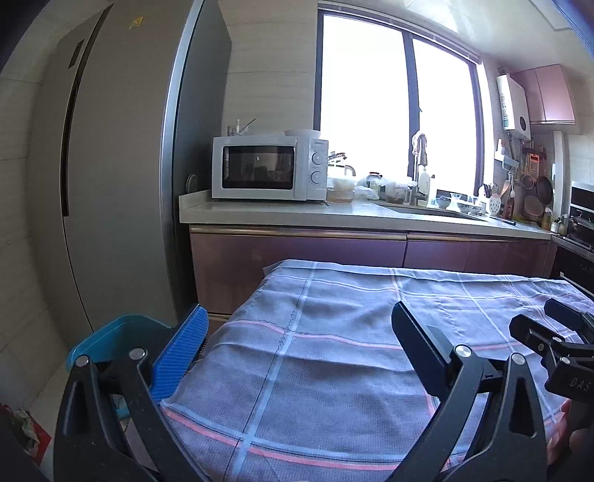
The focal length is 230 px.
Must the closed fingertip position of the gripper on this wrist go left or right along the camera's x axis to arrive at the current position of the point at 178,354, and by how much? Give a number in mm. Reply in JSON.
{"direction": "left", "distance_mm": 49}

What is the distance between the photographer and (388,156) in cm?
131.1

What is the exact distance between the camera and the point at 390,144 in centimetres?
129.2

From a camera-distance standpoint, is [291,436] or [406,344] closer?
[406,344]

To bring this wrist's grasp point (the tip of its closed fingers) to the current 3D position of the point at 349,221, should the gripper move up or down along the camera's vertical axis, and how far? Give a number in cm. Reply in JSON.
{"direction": "up", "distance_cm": 9.3}

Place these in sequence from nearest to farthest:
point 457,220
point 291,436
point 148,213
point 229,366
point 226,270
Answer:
point 291,436, point 229,366, point 148,213, point 226,270, point 457,220

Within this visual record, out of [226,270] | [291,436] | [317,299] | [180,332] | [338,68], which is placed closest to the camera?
[180,332]

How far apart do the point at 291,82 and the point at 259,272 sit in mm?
1026

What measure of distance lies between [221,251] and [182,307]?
248 millimetres

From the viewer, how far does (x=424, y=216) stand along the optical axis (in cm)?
77.0

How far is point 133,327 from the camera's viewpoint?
1.046 feet

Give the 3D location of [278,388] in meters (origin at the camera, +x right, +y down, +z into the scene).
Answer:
(-0.020, 0.142, 0.184)

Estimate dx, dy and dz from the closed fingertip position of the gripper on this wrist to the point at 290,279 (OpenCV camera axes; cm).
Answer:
(-1.7, 3.7, 27.8)

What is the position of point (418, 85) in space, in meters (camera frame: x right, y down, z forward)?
(0.846, -1.100, 1.189)

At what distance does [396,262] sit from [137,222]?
2.748 feet

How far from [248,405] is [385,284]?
1.075ft

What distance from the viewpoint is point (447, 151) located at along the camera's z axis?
4.383 feet

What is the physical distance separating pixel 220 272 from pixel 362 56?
1555 millimetres

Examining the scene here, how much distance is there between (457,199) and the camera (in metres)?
1.249

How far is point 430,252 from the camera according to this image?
738 millimetres

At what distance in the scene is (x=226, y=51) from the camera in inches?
34.21

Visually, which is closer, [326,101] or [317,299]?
[317,299]

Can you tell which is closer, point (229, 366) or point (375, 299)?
point (229, 366)

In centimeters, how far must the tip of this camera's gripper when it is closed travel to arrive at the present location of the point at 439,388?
9.1

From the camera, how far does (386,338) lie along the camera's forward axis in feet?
0.867

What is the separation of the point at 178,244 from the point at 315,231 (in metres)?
0.436

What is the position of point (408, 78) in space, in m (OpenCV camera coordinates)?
(0.762, -1.126, 1.159)
